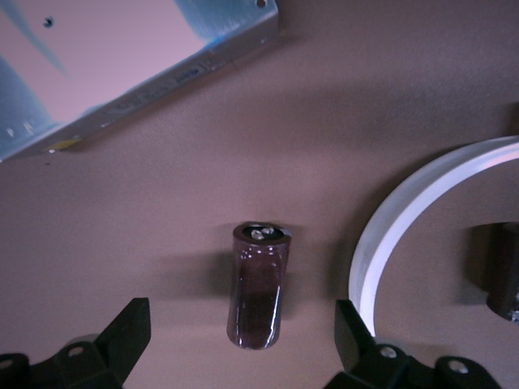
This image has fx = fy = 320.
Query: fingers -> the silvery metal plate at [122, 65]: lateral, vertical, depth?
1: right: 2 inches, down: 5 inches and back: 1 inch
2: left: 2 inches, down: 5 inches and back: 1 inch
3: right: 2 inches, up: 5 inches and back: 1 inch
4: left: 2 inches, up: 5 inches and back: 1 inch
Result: 4: left: 2 inches, up: 5 inches and back: 1 inch
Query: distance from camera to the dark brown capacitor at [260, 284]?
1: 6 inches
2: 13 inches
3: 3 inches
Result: 1: 6 inches
